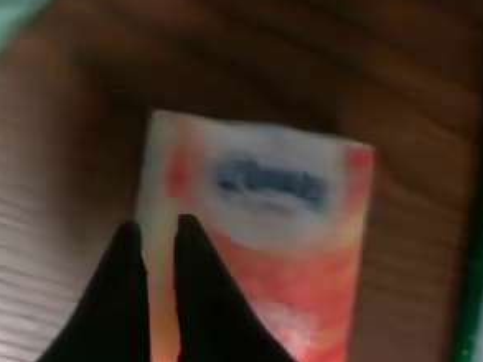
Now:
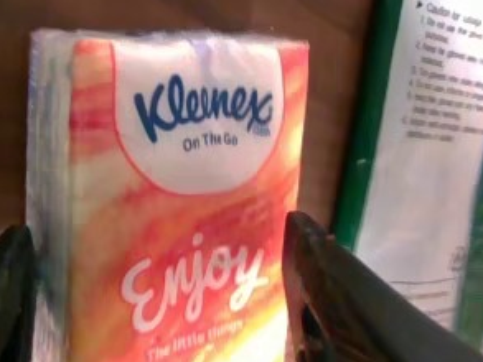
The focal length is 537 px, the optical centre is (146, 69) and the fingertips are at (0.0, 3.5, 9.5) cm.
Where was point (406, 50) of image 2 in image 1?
out of view
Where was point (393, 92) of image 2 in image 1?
out of view
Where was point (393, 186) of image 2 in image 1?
out of view
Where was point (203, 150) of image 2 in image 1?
[266, 216]
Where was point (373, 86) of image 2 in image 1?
out of view
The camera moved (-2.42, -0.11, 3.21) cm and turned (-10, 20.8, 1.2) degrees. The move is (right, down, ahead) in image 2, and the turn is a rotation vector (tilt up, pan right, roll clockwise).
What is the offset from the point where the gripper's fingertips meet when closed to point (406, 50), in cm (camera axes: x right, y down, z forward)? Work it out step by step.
In image 1: out of view, so can't triangulate
Estimated depth ~ 14.8 cm
Right of the camera = (x - centre x) * depth / focal length = (406 - 146) * 14.8 / 537 = 7.2 cm
Down from the camera = (y - centre y) * depth / focal length = (50 - 69) * 14.8 / 537 = -0.5 cm
Offset = (right, down, depth) - fingertips = (7.2, -0.5, 14.8) - (0.0, 3.5, 9.5) = (7.2, -4.0, 5.3) cm
Between the fingers? no
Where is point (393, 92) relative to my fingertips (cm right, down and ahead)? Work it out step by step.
In image 1: out of view, so can't triangulate
Estimated depth ~ 14.8 cm
Right of the camera = (x - centre x) * depth / focal length = (393 - 146) * 14.8 / 537 = 6.8 cm
Down from the camera = (y - centre y) * depth / focal length = (92 - 69) * 14.8 / 537 = 0.6 cm
Offset = (right, down, depth) - fingertips = (6.8, 0.6, 14.8) - (0.0, 3.5, 9.5) = (6.8, -2.9, 5.3) cm
Between the fingers? no
